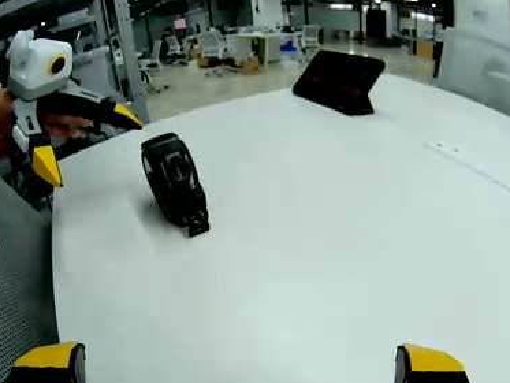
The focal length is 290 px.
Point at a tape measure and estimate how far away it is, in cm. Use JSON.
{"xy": [175, 178], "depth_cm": 28.8}
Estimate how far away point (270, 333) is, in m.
0.199
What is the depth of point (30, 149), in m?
0.234
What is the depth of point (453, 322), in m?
0.175
